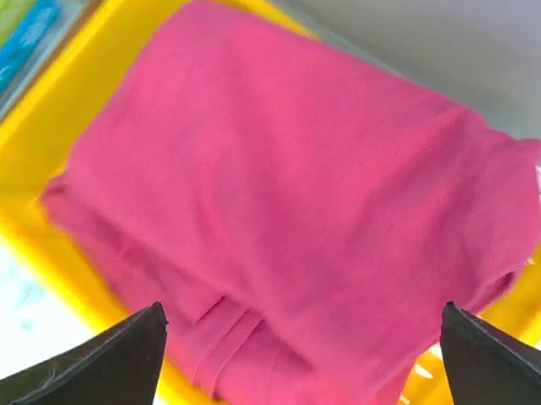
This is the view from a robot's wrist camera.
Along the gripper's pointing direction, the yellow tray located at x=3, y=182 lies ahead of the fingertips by 8 inches.
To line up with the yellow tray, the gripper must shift left.
